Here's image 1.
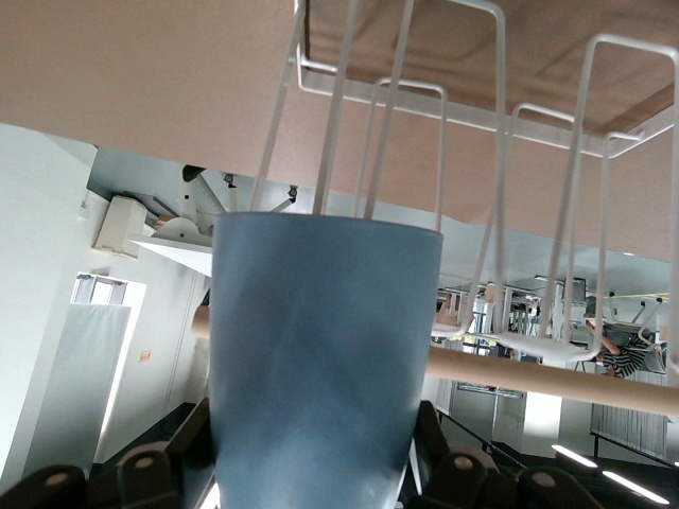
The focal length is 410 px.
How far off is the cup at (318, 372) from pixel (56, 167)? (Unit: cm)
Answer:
168.0
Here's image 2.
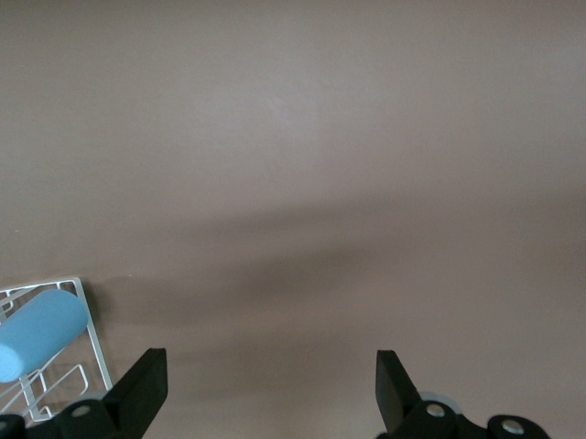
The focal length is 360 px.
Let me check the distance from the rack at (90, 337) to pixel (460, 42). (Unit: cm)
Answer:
69.7
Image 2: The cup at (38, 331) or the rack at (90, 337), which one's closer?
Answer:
cup
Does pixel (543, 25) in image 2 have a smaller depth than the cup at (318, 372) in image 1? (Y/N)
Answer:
N.
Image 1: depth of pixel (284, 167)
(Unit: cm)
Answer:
42.2
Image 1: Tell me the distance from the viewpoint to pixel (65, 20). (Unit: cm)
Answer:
24.2
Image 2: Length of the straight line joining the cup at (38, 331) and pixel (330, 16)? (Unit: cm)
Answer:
56.2
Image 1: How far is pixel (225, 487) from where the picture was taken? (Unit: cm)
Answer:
11.8
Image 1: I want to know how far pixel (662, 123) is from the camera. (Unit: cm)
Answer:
22.9
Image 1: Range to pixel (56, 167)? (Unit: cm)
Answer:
141.6
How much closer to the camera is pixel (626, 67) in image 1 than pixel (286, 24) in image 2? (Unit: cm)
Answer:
27.5
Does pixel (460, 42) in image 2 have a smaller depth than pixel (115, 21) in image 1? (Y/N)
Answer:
N.
